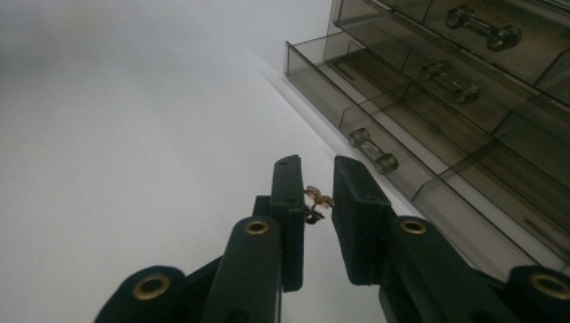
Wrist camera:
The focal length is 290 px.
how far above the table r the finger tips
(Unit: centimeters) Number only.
5.9
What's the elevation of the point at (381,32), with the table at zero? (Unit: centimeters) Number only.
5.4
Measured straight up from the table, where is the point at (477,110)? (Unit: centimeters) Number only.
4.6
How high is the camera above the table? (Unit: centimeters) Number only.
15.0
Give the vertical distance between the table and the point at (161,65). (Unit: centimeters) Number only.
0.0
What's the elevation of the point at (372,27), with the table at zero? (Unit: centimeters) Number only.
5.3
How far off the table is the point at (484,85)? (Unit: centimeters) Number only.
5.9
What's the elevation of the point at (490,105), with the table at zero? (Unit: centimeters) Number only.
5.2
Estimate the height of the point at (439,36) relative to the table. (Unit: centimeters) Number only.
7.0
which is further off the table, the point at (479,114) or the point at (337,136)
point at (479,114)
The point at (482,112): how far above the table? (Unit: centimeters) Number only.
4.6
